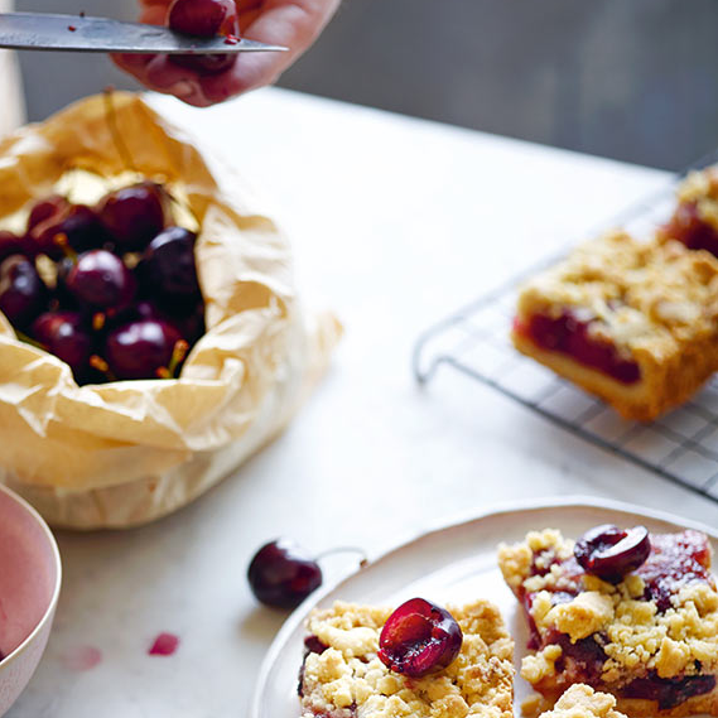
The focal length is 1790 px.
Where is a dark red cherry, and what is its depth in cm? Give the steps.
Pixel: (419, 639)
Opposite edges: (377, 655), (457, 623)
Size in the image = √((457 − 377)² + (655 − 623)²) = 86 px
Real size ≈ 2.5 cm
Distance from the camera = focal length × real size / size in the image = 1790 × 2.5 / 86 = 52.0 cm
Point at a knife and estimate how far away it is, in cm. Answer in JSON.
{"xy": [100, 35], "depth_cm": 55.5}
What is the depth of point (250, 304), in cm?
61.2
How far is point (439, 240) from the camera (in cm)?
77.1
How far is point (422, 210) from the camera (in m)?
0.79
